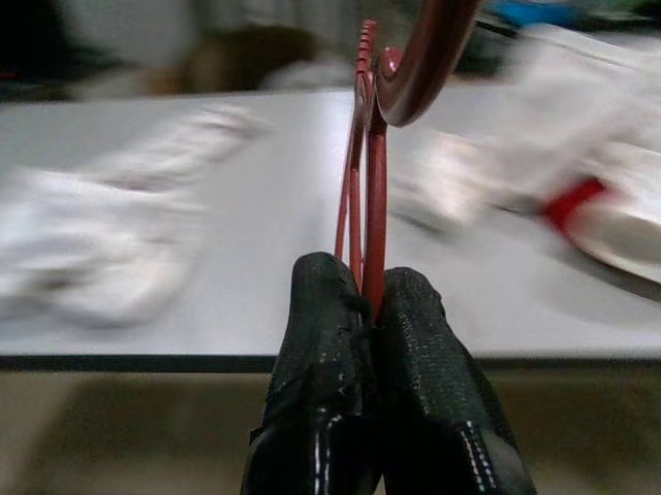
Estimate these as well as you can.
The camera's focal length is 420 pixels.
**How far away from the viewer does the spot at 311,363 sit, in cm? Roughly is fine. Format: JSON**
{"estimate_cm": 6}

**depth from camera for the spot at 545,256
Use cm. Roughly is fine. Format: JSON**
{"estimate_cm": 30}

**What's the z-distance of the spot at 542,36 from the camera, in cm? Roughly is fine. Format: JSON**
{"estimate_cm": 35}

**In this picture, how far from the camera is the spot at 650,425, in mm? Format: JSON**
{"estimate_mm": 912}

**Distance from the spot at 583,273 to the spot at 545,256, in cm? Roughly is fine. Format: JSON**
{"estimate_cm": 3}

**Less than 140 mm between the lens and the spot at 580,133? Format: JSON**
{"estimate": false}

